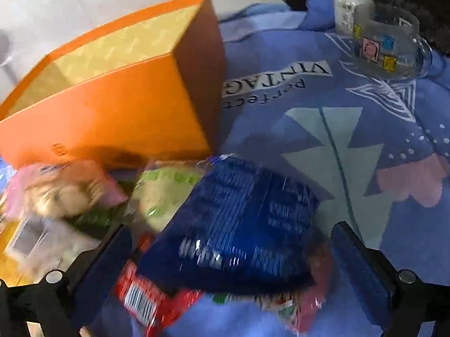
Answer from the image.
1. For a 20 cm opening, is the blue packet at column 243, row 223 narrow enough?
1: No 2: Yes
2: Yes
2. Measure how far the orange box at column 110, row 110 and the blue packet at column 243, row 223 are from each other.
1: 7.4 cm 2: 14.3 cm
2: 14.3 cm
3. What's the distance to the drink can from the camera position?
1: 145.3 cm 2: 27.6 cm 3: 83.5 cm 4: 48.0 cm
2: 27.6 cm
